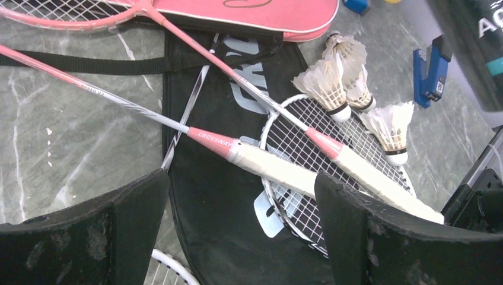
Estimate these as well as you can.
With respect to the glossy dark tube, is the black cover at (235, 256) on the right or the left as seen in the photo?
left
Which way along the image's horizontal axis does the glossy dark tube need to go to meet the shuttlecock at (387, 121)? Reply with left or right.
left
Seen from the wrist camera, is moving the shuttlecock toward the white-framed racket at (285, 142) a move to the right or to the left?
left
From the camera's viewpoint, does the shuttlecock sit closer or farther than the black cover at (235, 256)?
farther
